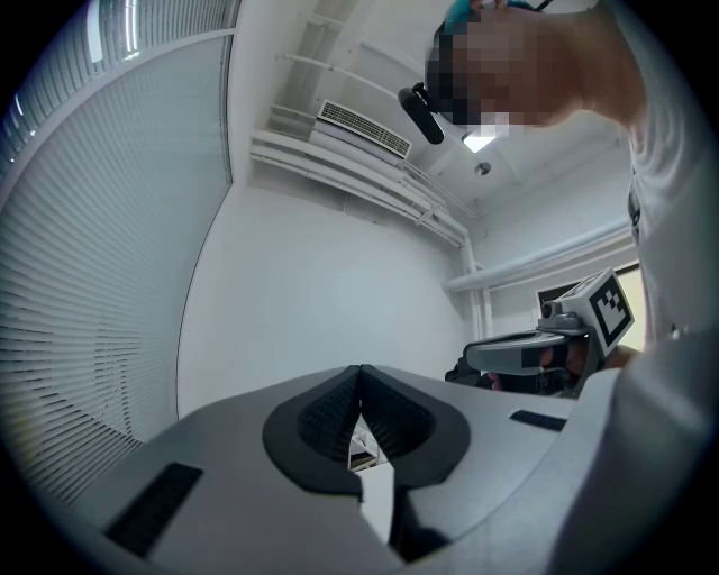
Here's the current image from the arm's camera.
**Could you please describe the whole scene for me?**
A gripper with black, ridged fingers fills the lower part of the view, inside a white room with pipes along the walls and window blinds on the left. A person in a white top leans in from the upper right, with their face pixelated. Near them on the right is another device carrying a cube with a black-and-white square marker.

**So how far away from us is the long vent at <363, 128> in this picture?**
Approx. 1.07 m

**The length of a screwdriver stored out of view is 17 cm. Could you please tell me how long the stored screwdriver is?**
It is 17 cm long.

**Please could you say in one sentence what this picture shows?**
It shows a wide-angle view from a gripper looking up into a white room, with a person leaning in at the right.

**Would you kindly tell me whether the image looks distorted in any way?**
Yes, it has strong fisheye distortion, with curved lines and dark corners.

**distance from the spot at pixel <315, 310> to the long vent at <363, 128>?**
Approx. 1.54 m

